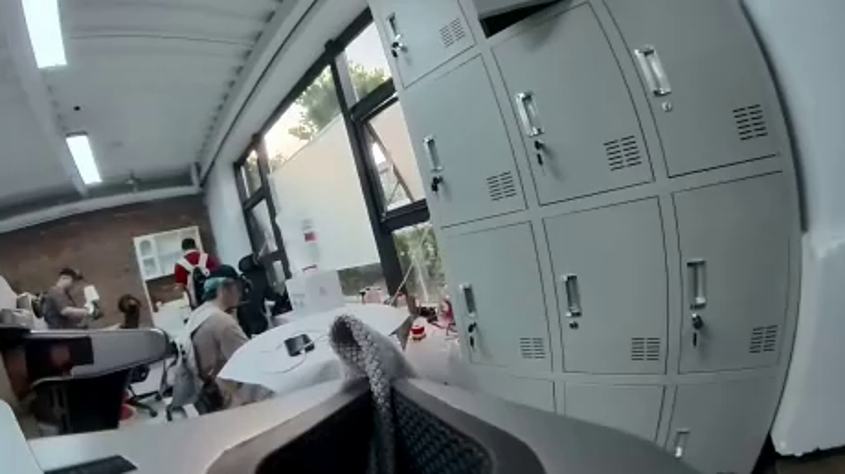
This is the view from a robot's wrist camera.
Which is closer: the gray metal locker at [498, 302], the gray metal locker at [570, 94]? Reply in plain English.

The gray metal locker at [570, 94], it seems.

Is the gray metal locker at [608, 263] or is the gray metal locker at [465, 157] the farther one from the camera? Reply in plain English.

The gray metal locker at [465, 157] is further away.

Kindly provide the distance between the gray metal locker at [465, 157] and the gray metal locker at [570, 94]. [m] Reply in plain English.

My estimate is 0.309m.

